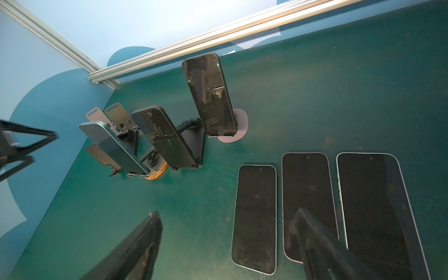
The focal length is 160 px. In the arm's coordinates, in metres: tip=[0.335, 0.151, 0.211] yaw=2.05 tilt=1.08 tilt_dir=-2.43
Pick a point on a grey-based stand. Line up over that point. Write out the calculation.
Grey-based stand: pixel (241, 123)
Going straight down, the gripper lands at: (274, 228)
Gap right in the image ≈ -0.039 m
Gap up in the image ≈ 0.194 m
Image right, in the arm's axes = (cos(yaw), sin(yaw)) = (cos(2.05), sin(2.05)) = (-0.461, 0.887)
Image up, in the arm's axes = (-sin(yaw), cos(yaw)) = (-0.887, -0.461)
Move = gap right · image right + gap up · image up = -0.039 · (-0.461, 0.887) + 0.194 · (-0.887, -0.461) = (-0.154, -0.124) m
Goal = tip + move = (0.335, 0.151) + (-0.154, -0.124) = (0.181, 0.027) m
Length of the move = √((-0.154)² + (-0.124)²) = 0.198 m
Lined up before moving (within 0.02 m)? 0.198 ≥ 0.02, so no
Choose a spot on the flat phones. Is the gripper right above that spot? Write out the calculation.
Flat phones: pixel (254, 218)
Going straight down, the gripper lands at: (274, 228)
Gap right in the image ≈ -0.029 m
Gap up in the image ≈ 0.014 m
Image right, in the arm's axes = (cos(yaw), sin(yaw)) = (cos(2.05), sin(2.05)) = (-0.461, 0.887)
Image up, in the arm's axes = (-sin(yaw), cos(yaw)) = (-0.887, -0.461)
Move = gap right · image right + gap up · image up = -0.029 · (-0.461, 0.887) + 0.014 · (-0.887, -0.461) = (0.001, -0.032) m
Goal = tip + move = (0.335, 0.151) + (0.001, -0.032) = (0.336, 0.119) m
Length of the move = √(0.001² + (-0.032)²) = 0.032 m
Lined up (within 0.02 m)? 0.032 ≥ 0.02, so no
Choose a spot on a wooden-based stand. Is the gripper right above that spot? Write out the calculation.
Wooden-based stand: pixel (159, 173)
Going straight down, the gripper lands at: (274, 228)
Gap right in the image ≈ -0.257 m
Gap up in the image ≈ 0.114 m
Image right, in the arm's axes = (cos(yaw), sin(yaw)) = (cos(2.05), sin(2.05)) = (-0.461, 0.887)
Image up, in the arm's axes = (-sin(yaw), cos(yaw)) = (-0.887, -0.461)
Move = gap right · image right + gap up · image up = -0.257 · (-0.461, 0.887) + 0.114 · (-0.887, -0.461) = (0.017, -0.281) m
Goal = tip + move = (0.335, 0.151) + (0.017, -0.281) = (0.352, -0.130) m
Length of the move = √(0.017² + (-0.281)²) = 0.282 m
Lined up (within 0.02 m)? 0.282 ≥ 0.02, so no
